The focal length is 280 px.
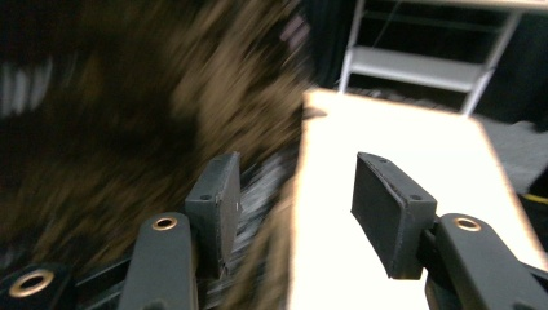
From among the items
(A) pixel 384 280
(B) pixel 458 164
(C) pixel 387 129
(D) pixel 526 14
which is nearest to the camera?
(A) pixel 384 280

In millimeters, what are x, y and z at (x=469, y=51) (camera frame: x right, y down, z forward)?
(1104, -584, 1568)

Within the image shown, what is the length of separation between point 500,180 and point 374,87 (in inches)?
70.89

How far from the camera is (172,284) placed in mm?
51

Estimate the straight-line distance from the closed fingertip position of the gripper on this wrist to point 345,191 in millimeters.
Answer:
209

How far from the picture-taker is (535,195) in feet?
3.910

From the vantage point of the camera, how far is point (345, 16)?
5.652ft

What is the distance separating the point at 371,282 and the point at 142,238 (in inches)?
8.29

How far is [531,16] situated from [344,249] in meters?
1.979

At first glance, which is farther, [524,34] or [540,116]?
[540,116]

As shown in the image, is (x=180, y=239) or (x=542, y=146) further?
(x=542, y=146)

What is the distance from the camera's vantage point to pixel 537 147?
1.602 m

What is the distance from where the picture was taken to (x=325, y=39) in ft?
6.210

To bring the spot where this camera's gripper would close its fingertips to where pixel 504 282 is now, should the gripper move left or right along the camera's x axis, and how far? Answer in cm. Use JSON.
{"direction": "right", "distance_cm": 3.2}

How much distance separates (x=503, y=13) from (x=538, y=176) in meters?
0.846

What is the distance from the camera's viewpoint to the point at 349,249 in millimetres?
247

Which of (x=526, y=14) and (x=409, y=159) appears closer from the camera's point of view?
(x=409, y=159)

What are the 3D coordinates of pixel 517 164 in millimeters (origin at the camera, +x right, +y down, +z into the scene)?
(1288, 53, 1471)

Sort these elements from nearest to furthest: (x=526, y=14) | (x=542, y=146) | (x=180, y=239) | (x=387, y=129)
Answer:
(x=180, y=239)
(x=387, y=129)
(x=526, y=14)
(x=542, y=146)

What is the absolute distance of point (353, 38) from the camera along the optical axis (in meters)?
1.590

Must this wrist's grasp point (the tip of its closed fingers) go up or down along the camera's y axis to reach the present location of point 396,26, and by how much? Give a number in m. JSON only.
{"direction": "up", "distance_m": 0.772}

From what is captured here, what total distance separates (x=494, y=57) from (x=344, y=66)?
74.5 centimetres

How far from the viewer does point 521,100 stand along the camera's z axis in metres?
1.696

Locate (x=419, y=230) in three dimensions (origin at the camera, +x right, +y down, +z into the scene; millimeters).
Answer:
(37, 19, 72)

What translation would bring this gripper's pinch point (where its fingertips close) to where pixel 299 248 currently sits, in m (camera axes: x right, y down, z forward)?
(0.014, 0.076, 0.134)

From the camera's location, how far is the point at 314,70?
2054 millimetres

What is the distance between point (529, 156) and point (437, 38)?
828 millimetres
